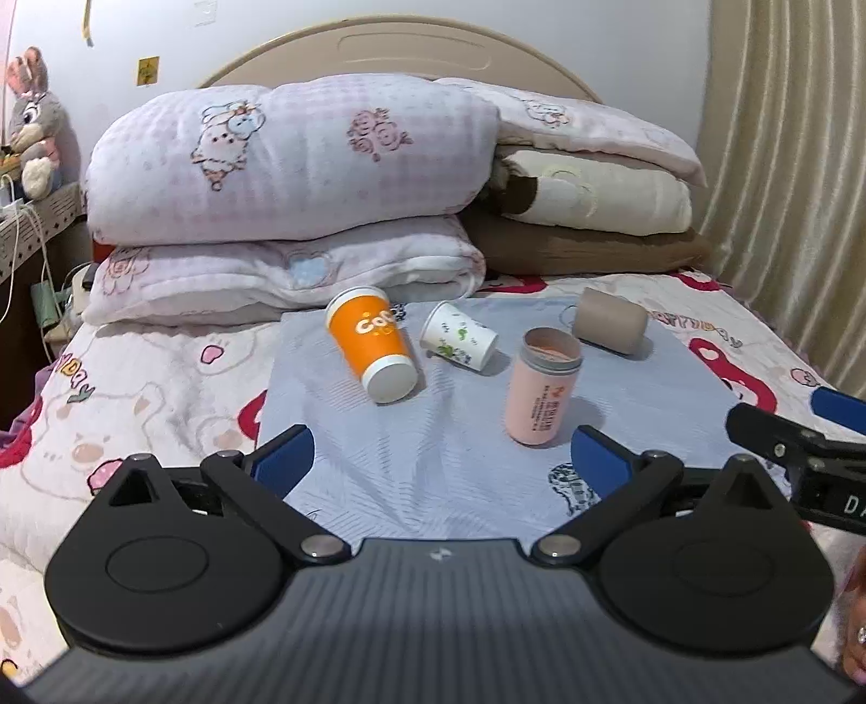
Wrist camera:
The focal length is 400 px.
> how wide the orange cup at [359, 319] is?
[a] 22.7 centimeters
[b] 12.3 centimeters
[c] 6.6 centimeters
[c]
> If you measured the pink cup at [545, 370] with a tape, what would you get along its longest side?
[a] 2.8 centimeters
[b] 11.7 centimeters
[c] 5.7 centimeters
[b]
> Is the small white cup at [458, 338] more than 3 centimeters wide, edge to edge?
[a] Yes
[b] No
[a]
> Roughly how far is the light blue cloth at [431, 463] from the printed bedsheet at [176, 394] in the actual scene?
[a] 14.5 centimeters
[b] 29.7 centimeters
[b]
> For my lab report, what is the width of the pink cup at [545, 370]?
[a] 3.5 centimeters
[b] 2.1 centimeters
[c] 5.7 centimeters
[c]
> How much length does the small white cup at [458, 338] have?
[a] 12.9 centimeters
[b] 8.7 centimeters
[b]
